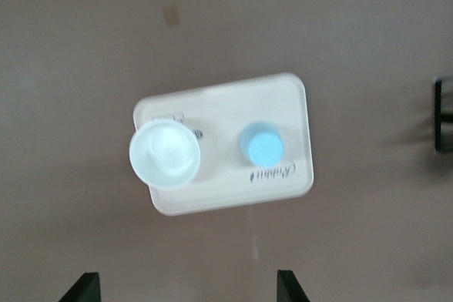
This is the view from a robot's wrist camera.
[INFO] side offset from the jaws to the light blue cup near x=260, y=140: Right: 8.9 cm.
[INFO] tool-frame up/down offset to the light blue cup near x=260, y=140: Up: 7.1 cm.
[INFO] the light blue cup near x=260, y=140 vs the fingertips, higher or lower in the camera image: Higher.
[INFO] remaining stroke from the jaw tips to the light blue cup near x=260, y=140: 29.8 cm.
